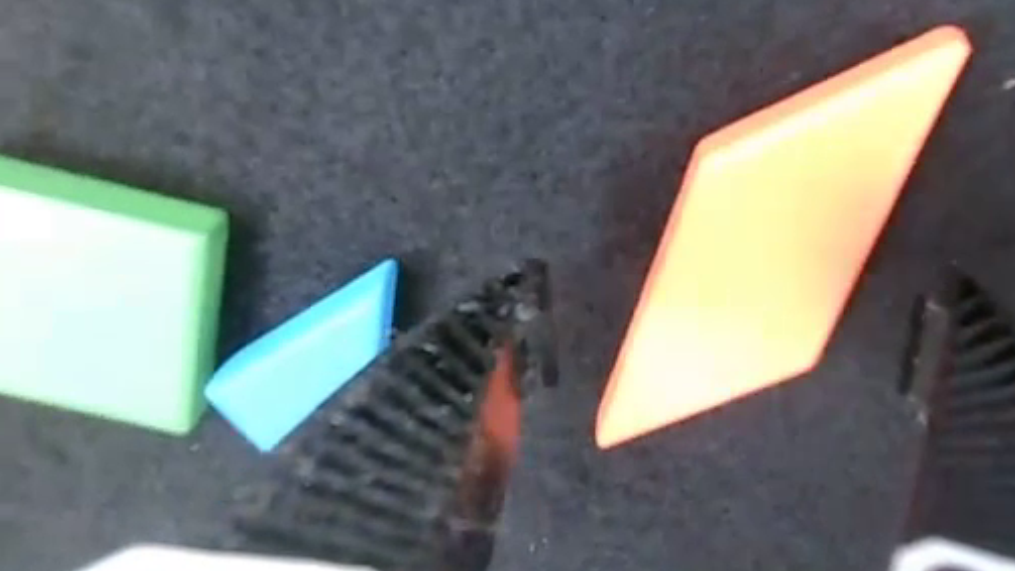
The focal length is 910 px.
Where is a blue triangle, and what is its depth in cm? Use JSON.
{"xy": [309, 352], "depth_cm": 13.3}
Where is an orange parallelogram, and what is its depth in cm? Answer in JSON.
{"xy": [785, 229], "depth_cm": 12.6}
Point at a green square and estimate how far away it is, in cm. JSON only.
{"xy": [89, 291], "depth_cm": 12.8}
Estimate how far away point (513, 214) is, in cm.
13.2
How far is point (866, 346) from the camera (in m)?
0.140
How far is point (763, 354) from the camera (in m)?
0.136
